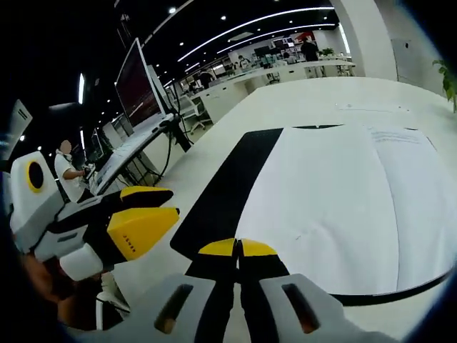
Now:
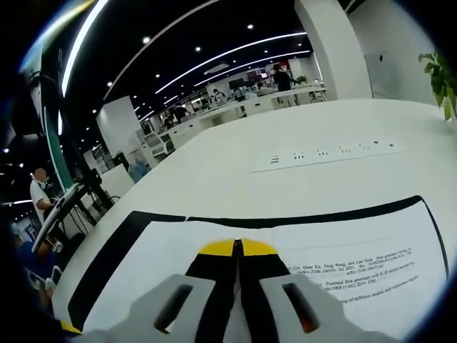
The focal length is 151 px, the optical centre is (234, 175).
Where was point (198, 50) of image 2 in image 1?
[224, 19]
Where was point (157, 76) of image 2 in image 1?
[181, 44]
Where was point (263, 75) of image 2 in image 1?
[289, 44]
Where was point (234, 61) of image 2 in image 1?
[258, 29]
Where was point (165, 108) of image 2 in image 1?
[186, 75]
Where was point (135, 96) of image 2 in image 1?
[157, 65]
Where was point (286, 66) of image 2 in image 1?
[311, 36]
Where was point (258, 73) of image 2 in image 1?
[284, 43]
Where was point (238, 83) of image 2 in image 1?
[263, 50]
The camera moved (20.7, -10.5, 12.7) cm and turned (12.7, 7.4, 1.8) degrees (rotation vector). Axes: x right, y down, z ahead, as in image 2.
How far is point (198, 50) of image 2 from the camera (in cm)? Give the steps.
In image 1: (224, 19)
Lens distortion: too large to triangulate
Estimated depth ≈ 294.9 cm
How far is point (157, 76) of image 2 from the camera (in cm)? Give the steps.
In image 1: (181, 44)
Lens distortion: too large to triangulate
Estimated depth ≈ 344.1 cm
